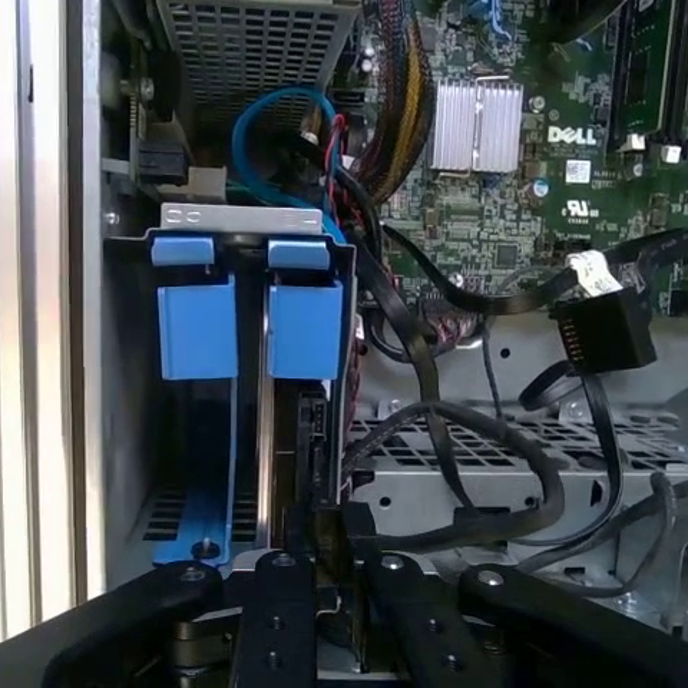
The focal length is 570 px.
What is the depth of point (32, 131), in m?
0.300
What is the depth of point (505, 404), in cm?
31.9
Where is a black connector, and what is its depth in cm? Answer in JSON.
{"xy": [604, 328], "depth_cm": 10.1}
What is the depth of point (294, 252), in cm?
15.4
